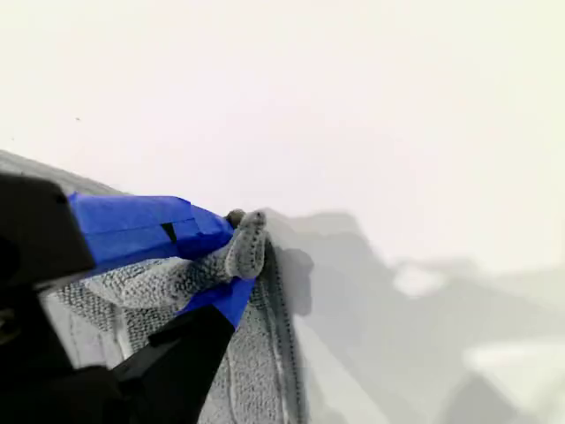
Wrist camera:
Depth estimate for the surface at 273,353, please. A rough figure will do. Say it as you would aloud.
Sixteen centimetres.

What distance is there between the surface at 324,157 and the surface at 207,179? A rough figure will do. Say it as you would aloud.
Five centimetres.

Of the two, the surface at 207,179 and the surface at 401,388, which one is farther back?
The surface at 207,179.

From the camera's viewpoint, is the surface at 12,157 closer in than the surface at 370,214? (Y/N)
N.

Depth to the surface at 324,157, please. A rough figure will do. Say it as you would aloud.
Fourteen centimetres.

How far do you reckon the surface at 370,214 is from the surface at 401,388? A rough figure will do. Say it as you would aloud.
Six centimetres.

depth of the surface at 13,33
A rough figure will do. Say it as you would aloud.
Twenty-one centimetres.

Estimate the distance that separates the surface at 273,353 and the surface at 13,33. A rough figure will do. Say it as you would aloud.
Twenty-two centimetres.

